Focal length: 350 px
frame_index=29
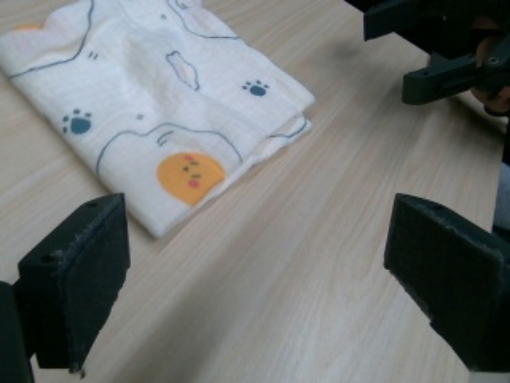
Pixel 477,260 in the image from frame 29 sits 7 cm from the camera.
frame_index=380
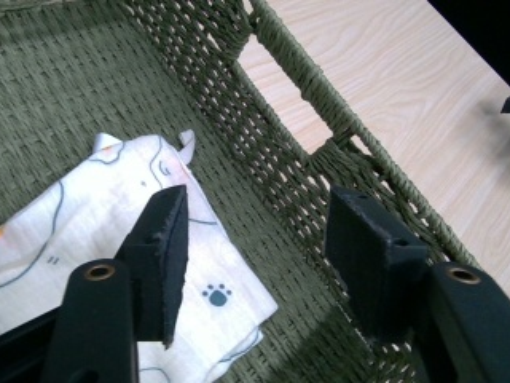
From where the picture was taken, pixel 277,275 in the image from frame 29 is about 18 cm away.
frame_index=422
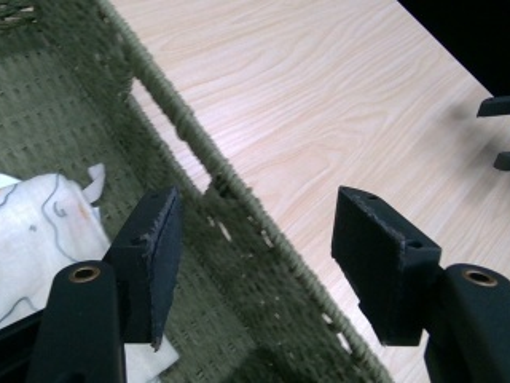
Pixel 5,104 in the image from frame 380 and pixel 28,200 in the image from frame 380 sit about 7 cm from each other.
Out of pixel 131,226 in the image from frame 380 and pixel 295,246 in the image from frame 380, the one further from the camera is pixel 295,246 in the image from frame 380.
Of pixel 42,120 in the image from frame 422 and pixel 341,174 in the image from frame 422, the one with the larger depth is pixel 341,174 in the image from frame 422.
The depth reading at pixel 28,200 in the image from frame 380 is 21 cm.
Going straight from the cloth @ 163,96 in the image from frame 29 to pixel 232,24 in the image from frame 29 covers 14 cm.
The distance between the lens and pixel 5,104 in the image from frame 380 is 23 cm.
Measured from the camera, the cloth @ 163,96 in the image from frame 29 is 20 cm away.
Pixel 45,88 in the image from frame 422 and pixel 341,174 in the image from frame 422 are 28 cm apart.
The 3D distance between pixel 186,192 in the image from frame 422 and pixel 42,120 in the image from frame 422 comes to 14 cm.
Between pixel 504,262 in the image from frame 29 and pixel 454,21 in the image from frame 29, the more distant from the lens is pixel 454,21 in the image from frame 29.
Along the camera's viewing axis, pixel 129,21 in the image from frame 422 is 33 cm out.
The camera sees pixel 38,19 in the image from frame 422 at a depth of 28 cm.
